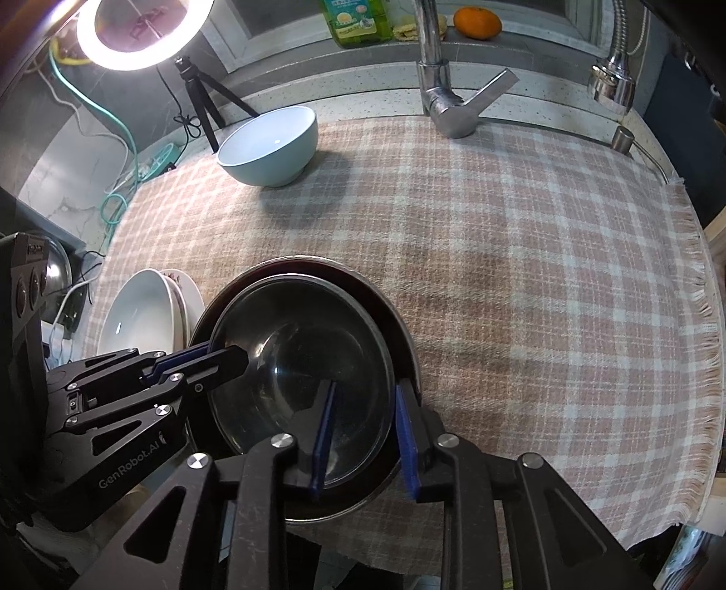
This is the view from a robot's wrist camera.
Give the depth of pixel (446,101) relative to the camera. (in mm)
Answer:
206 millimeters
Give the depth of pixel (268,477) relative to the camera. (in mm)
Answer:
60 millimeters
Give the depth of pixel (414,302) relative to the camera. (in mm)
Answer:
201 millimeters
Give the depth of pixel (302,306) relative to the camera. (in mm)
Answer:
151 millimeters
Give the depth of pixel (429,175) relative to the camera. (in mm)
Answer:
231 millimeters
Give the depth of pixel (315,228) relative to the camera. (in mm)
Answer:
241 millimeters
